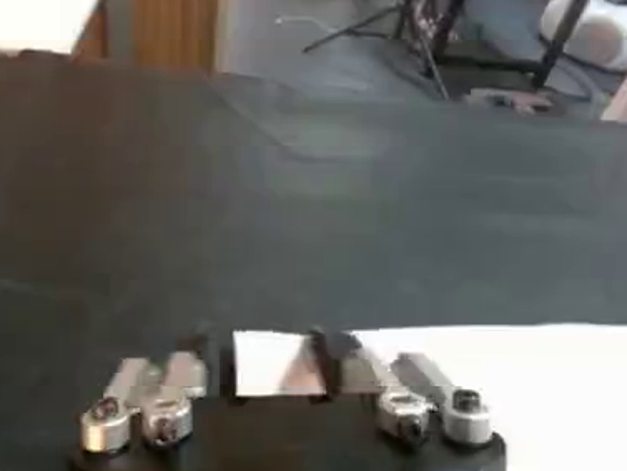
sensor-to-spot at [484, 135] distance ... 15.9 inches
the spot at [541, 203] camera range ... 14.1 inches
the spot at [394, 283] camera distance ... 11.1 inches
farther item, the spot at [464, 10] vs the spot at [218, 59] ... the spot at [464, 10]
